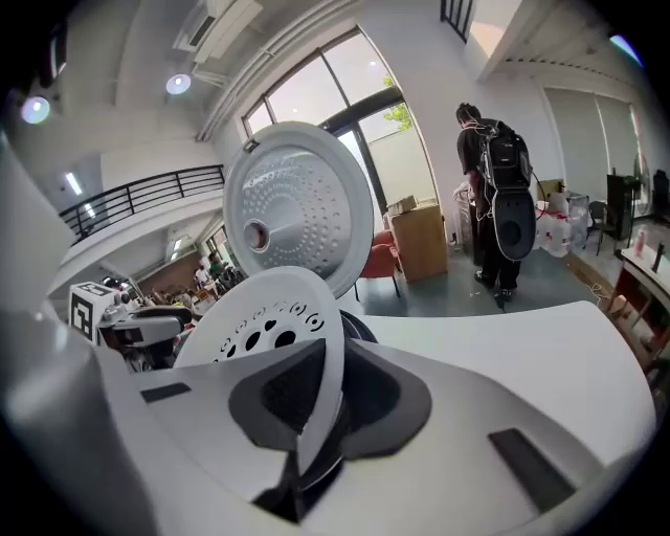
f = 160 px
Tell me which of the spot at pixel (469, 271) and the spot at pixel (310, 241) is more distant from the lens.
The spot at pixel (469, 271).
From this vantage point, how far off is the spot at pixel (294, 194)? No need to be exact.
0.2 m.
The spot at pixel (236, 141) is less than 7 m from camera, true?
Yes.
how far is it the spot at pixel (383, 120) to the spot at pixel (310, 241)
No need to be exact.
3.0 m.
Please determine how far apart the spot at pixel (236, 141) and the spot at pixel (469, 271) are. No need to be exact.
5.4 m.
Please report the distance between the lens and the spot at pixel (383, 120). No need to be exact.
2.0 m.
